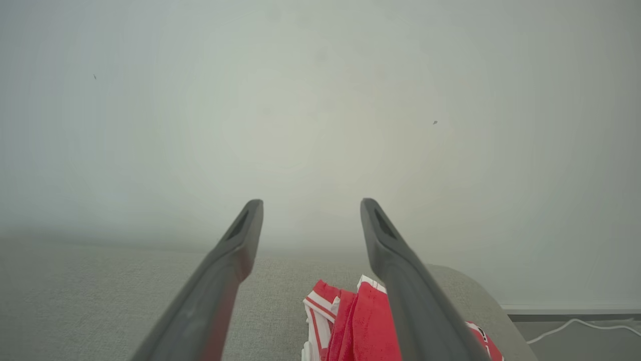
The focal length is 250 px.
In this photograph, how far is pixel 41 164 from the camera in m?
0.41

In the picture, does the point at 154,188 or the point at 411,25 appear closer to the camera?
the point at 411,25

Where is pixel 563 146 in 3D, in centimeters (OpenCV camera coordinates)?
(44.7, -5.9, 43.4)

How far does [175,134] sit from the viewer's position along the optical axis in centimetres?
39.6

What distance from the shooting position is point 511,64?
1.190ft

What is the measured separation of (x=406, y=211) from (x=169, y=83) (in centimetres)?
46.8

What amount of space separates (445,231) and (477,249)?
0.11 m

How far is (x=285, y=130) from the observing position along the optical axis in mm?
403

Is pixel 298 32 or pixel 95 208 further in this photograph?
pixel 95 208

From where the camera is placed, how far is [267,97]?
1.229 feet

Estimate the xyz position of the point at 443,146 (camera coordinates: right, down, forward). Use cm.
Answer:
(21.8, -5.5, 42.9)

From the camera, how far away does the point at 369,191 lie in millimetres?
470

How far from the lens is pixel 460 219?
1.681ft

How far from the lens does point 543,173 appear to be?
18.13 inches

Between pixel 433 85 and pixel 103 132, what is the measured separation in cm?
53.0

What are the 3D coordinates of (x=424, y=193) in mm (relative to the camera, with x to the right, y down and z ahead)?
(204, 29, 477)

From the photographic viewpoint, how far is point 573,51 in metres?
0.36

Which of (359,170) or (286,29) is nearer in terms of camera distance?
(286,29)

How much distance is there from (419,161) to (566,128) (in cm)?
26.4

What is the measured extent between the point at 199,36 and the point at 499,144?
19.98 inches

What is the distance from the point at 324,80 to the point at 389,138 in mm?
144
